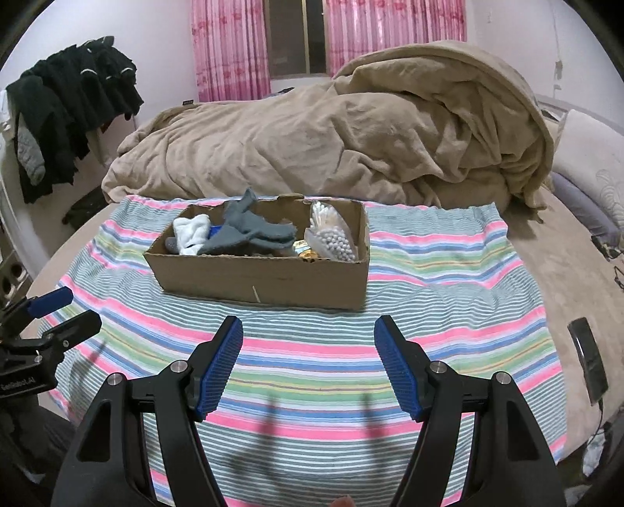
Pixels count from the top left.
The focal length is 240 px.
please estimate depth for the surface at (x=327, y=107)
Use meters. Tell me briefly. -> Roughly 0.391 m from the viewpoint.
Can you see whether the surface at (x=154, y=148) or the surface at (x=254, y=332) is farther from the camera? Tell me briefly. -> The surface at (x=154, y=148), by depth.
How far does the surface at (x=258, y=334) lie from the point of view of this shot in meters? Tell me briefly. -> About 0.227 m from the camera.
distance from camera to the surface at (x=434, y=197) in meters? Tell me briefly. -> 0.398 m.
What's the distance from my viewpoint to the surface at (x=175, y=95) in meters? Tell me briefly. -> 1.918 m or so.
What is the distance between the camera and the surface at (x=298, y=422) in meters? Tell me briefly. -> It's 0.161 m away.
